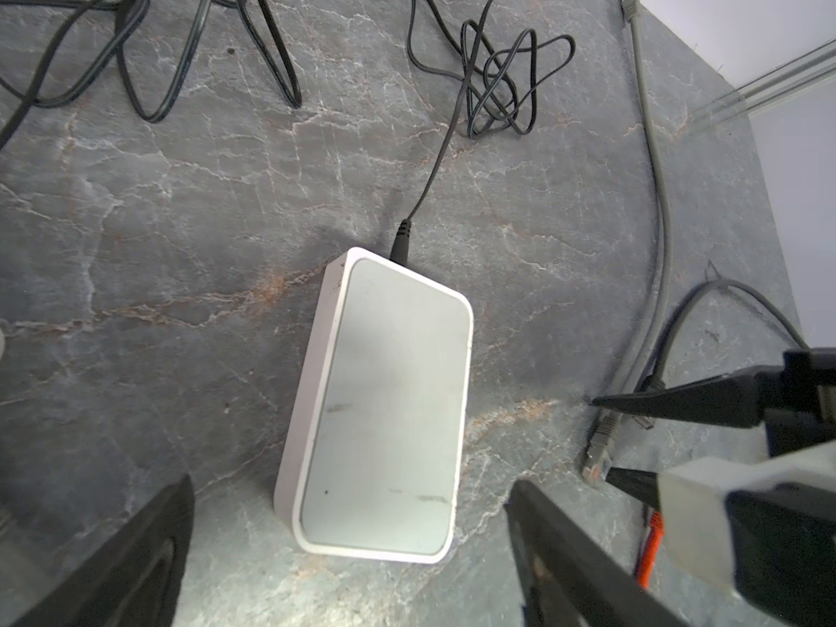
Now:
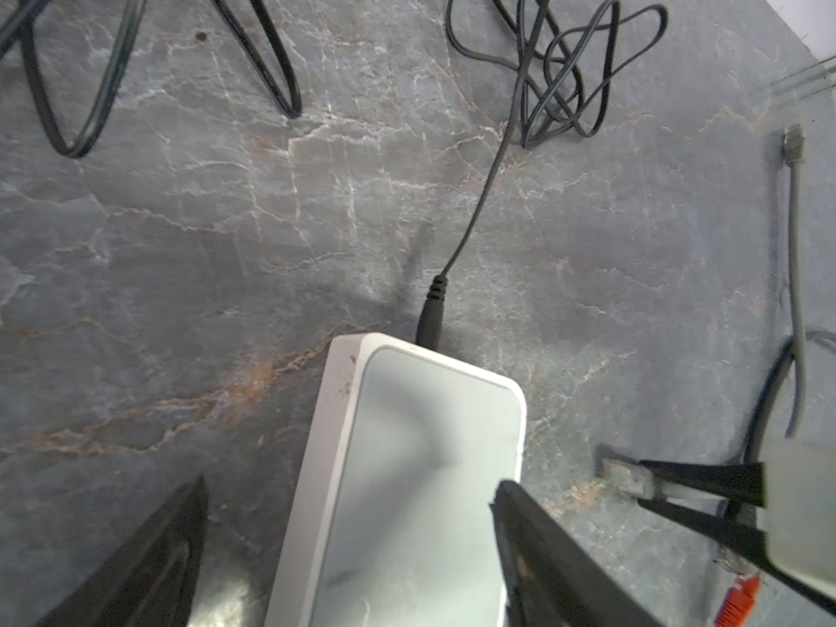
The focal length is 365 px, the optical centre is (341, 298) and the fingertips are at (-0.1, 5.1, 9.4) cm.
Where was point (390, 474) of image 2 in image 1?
[371, 347]
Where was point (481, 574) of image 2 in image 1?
[442, 429]
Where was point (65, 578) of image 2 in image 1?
[143, 405]
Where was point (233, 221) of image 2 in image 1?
[255, 176]
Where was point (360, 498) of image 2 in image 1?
[350, 359]
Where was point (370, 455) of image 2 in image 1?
[356, 330]
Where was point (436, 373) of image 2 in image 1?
[403, 281]
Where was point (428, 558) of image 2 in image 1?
[401, 409]
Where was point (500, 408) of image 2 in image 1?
[453, 314]
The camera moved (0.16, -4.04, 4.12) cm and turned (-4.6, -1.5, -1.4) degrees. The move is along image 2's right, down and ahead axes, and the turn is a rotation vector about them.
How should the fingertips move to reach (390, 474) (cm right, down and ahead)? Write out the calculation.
Match in image 1: (371, 347)
Lens distortion: small
With the camera's turn undone = (371, 347) rotated by (4.6, 1.5, 1.4) degrees = (380, 318)
Parallax in y = 318 - 474 = -156 px
Pixels from centre = 318 - 298 = 20 px
Depth = (focal length × move down - pixels from centre × move ahead) / parallax = (365 × (-4.04) - 20 × 4.12) / (-156) = (-1474.6 - 82.4) / (-156) = -1557 / (-156) = 10.0 cm
Right of the camera ≈ 1.3 cm
Down from the camera ≈ 4.5 cm
Offset = (right, down, depth) - fingertips = (1.3, 4.5, 10.0) - (-0.1, 5.1, 9.4) = (1.4, -0.6, 0.6) cm
If I closed now, would that point be between the fingertips? maybe
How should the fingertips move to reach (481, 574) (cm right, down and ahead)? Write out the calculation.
Match in image 1: (442, 429)
Lens distortion: small
With the camera's turn undone = (442, 429) rotated by (4.6, 1.5, 1.4) degrees = (447, 400)
Parallax in y = 400 - 574 = -174 px
Pixels from centre = 400 - 298 = 102 px
Depth = (focal length × move down - pixels from centre × move ahead) / parallax = (365 × (-4.04) - 102 × 4.12) / (-174) = (-1474.6 - 420.24) / (-174) = -1894.84 / (-174) = 10.9 cm
Right of the camera ≈ 4.2 cm
Down from the camera ≈ 7.7 cm
Offset = (right, down, depth) - fingertips = (4.2, 7.7, 10.9) - (-0.1, 5.1, 9.4) = (4.3, 2.6, 1.5) cm
If I closed now, would that point be between the fingertips? no
